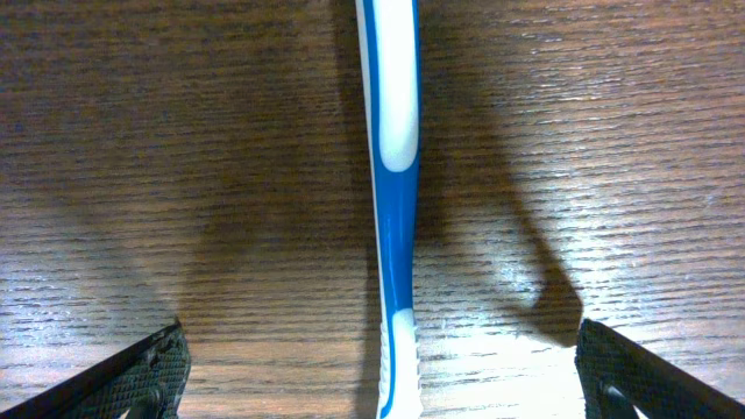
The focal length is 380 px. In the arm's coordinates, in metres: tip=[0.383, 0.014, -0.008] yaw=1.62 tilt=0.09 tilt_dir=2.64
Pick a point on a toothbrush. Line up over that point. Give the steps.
Toothbrush: pixel (387, 16)
Spot straight below the gripper: (367, 337)
Offset right in the picture ~ 0.004 m
Offset up in the picture ~ 0.073 m
Picture right, in the arm's axes = (cos(yaw), sin(yaw)) = (cos(1.62), sin(1.62)) = (-0.049, 0.999)
Picture up, in the arm's axes = (-sin(yaw), cos(yaw)) = (-0.999, -0.049)
Move = offset right * picture right + offset up * picture up = 0.004 * (-0.049, 0.999) + 0.073 * (-0.999, -0.049) = (-0.073, 0.000) m
New position = tip + move = (0.383, 0.014) + (-0.073, 0.000) = (0.310, 0.014) m
Distance to move = sqrt((-0.073)**2 + 0.000**2) = 0.073 m
Lined up before the move (within 0.02 m)? 0.073 >= 0.02, so no
